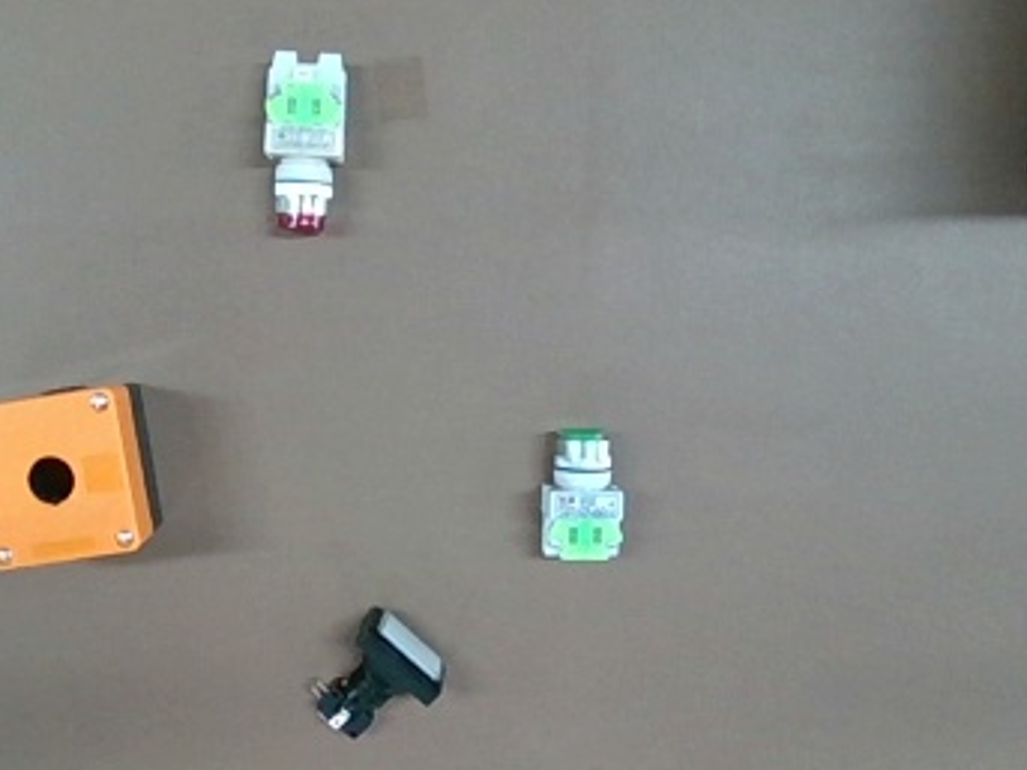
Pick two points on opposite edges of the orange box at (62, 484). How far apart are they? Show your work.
Actual span ≈ 7.7 cm
Edge pixels: (48, 393), (75, 558)
Span in the image = √((75 − 48)² + (558 − 393)²) = 167 px
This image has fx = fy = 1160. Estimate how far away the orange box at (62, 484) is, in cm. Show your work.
Distance from the camera = focal length × actual span ÷ span in the image = 1160 × 7.7 ÷ 167 = 53.5 cm
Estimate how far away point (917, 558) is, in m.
0.602
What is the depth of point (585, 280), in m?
0.581
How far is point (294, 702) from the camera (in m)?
0.614
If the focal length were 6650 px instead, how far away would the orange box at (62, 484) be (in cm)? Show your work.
Distance from the camera = focal length × actual span ÷ span in the image = 6650 × 7.7 ÷ 167 = 306.6 cm
